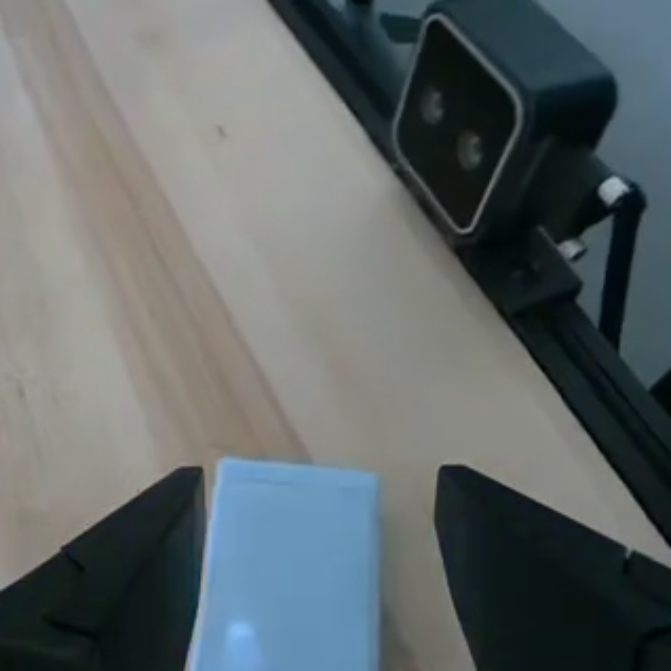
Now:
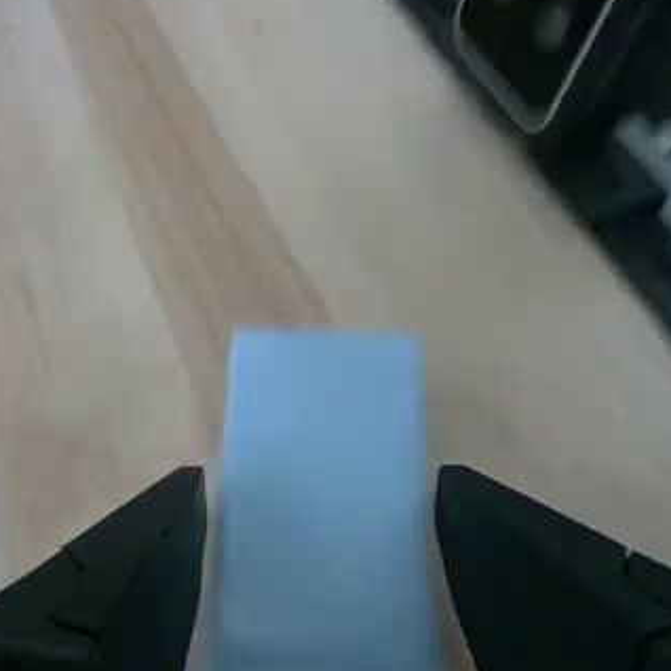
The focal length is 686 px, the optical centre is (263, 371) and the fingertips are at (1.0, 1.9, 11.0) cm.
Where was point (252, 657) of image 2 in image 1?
out of view
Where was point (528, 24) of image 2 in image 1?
[452, 143]
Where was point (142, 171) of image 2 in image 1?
[121, 278]
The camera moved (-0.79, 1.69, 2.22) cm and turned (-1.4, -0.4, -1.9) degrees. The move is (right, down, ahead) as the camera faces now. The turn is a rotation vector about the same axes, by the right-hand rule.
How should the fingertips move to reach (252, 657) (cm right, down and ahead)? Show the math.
Same point in image 1: out of view, so can't triangulate
Depth by eye ~ 9.9 cm
Right of the camera = (x - centre x) * depth / focal length = (252 - 263) * 9.9 / 686 = -0.2 cm
Down from the camera = (y - centre y) * depth / focal length = (657 - 371) * 9.9 / 686 = 4.1 cm
Offset = (right, down, depth) - fingertips = (-0.2, 4.1, 9.9) - (1.0, 1.9, 11.0) = (-1.2, 2.2, -1.1) cm
Would closing now pinch that exact spot? maybe
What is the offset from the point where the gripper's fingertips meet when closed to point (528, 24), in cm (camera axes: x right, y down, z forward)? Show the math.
Same point in image 1: (452, 143)
Lens distortion: small
With the camera's turn undone = (452, 143) rotated by (1.4, 0.4, 1.9) degrees = (467, 130)
Parallax in y = 130 - 24 = 106 px
Pixels from centre = 130 - 371 = -241 px
Depth = (focal length * move down - pixels from centre * move ahead) / parallax = (686 * 1.69 - (-241) * 2.22) / 106 = (1159.34 - (-535.02)) / 106 = 1694.36 / 106 = 16.0 cm
Right of the camera ~ 6.3 cm
Down from the camera ~ -8.2 cm
Offset = (right, down, depth) - fingertips = (6.3, -8.2, 16.0) - (1.0, 1.9, 11.0) = (5.3, -10.1, 5.0) cm
Would closing now pinch that exact spot? no
